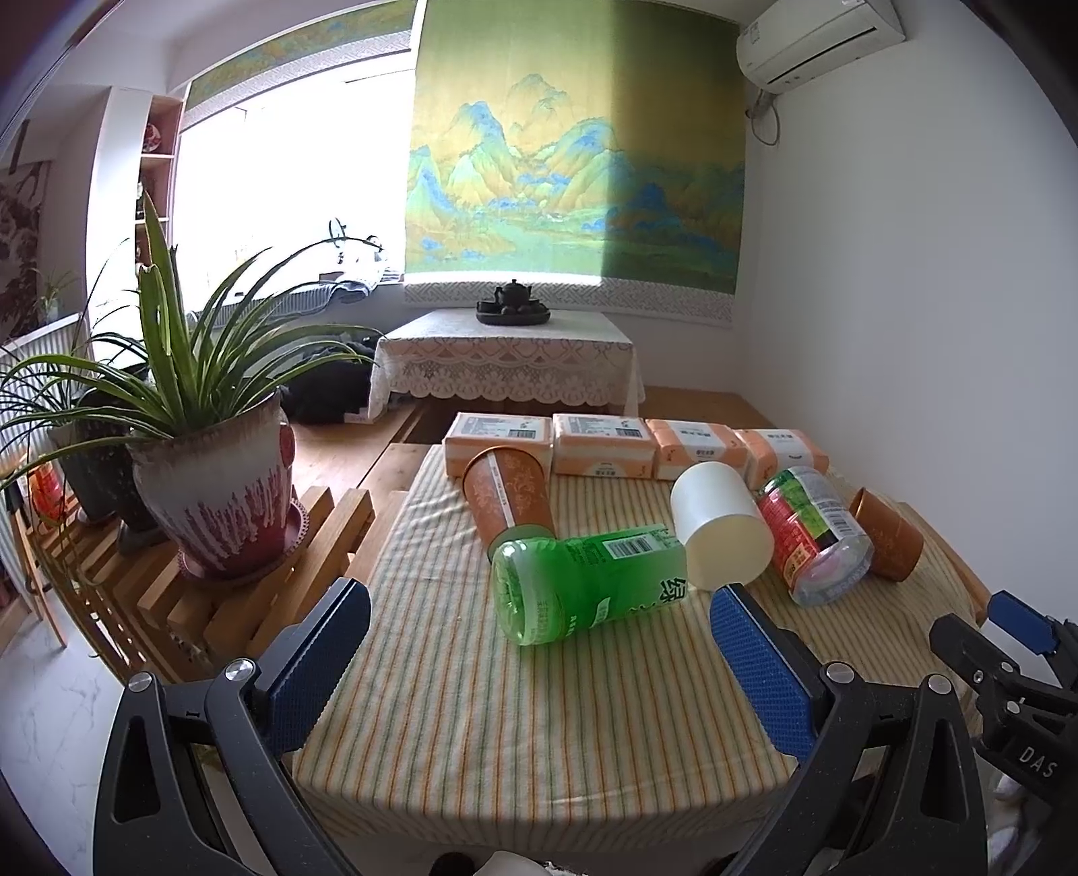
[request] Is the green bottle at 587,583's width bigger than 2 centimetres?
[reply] yep
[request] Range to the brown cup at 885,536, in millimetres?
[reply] 271 millimetres
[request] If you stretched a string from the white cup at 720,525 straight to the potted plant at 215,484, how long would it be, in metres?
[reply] 0.362 metres
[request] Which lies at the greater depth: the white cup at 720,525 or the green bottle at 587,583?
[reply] the white cup
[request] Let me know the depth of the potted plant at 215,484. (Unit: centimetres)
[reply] 22.9 centimetres
